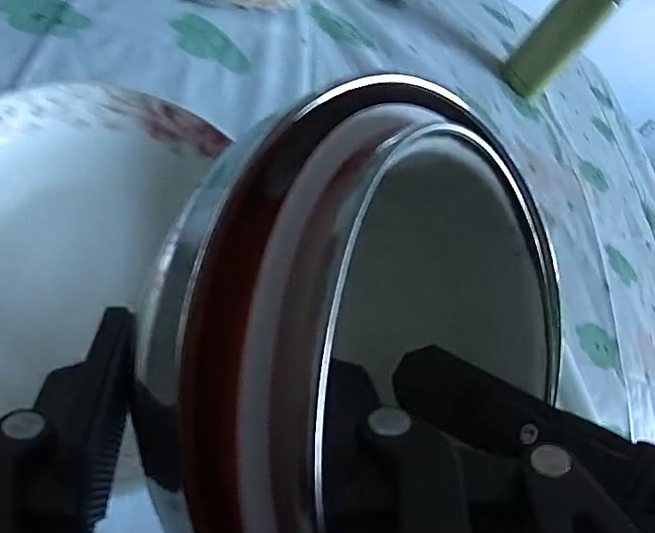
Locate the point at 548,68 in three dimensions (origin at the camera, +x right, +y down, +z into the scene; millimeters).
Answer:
(266, -212, 563)

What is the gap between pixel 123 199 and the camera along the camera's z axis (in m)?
0.243

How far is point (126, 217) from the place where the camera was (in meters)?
0.242

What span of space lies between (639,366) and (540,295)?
39.0 cm

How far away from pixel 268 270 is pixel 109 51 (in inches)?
11.08

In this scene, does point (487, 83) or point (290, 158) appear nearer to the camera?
point (290, 158)

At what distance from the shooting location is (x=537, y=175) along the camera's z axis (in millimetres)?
507

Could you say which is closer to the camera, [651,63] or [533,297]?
[533,297]

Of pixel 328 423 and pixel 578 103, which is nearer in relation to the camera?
pixel 328 423

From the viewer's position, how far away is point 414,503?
0.071 m

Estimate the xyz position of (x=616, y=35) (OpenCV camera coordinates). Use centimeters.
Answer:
(128.9, -89.6, 193.5)

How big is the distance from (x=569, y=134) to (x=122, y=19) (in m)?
0.532

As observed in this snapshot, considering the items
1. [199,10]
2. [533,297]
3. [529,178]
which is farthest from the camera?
[529,178]

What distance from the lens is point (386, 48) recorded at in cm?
47.2

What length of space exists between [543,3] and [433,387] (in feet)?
7.205

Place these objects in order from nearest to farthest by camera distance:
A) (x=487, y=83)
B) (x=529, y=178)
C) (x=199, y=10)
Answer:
(x=199, y=10) → (x=529, y=178) → (x=487, y=83)

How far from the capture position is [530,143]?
21.07 inches

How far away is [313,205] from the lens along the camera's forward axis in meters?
0.094

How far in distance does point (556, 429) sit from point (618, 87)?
8.388ft

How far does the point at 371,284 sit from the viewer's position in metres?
0.154

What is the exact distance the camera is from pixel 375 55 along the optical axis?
457 mm

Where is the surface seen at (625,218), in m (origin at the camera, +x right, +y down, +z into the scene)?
(0.368, -0.043, 0.591)

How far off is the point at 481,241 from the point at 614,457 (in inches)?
3.02
